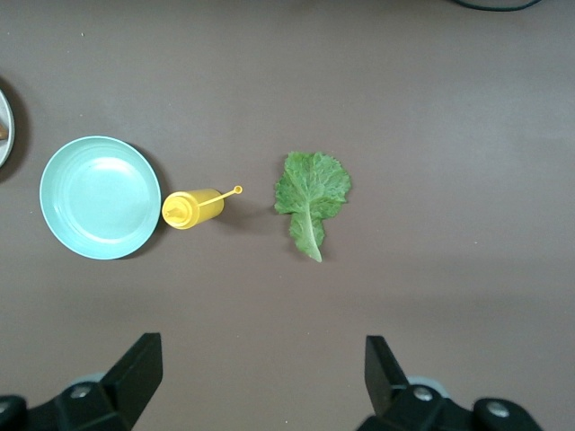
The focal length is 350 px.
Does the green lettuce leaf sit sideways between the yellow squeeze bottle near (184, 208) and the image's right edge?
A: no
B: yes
B
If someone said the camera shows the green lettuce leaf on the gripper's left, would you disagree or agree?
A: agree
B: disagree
B
